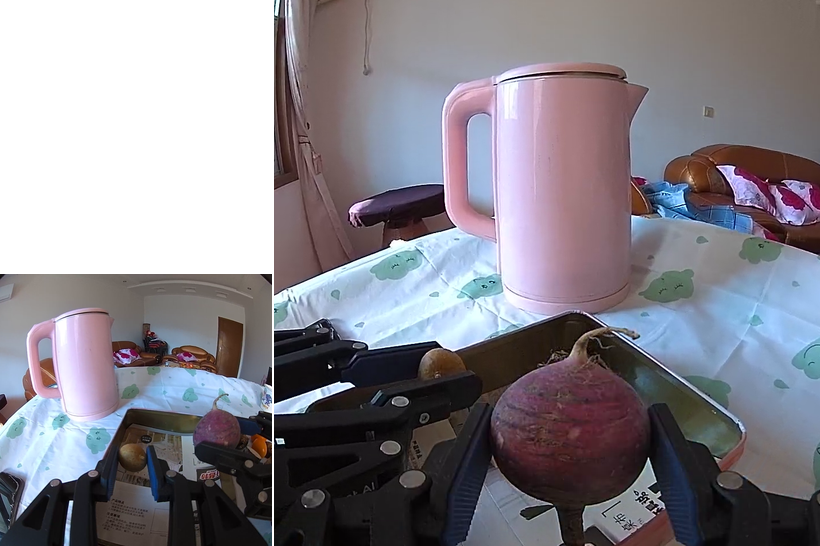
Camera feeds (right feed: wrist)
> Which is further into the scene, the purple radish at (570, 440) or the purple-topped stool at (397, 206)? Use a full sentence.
In this photo, of the purple radish at (570, 440) and the purple-topped stool at (397, 206), the more distant one is the purple-topped stool.
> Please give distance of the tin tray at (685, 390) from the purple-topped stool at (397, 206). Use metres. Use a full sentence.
The estimated distance from the purple-topped stool at (397, 206) to the tin tray at (685, 390) is 1.879 m.
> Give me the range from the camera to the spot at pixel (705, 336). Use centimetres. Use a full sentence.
Looking through the camera, the spot at pixel (705, 336) is about 28.3 cm away.
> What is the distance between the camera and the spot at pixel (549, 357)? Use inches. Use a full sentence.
The spot at pixel (549, 357) is at a depth of 9.9 in.
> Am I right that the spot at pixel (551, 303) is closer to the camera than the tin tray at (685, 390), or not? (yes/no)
no
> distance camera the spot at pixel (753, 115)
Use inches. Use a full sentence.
The spot at pixel (753, 115) sits 99.1 in from the camera.
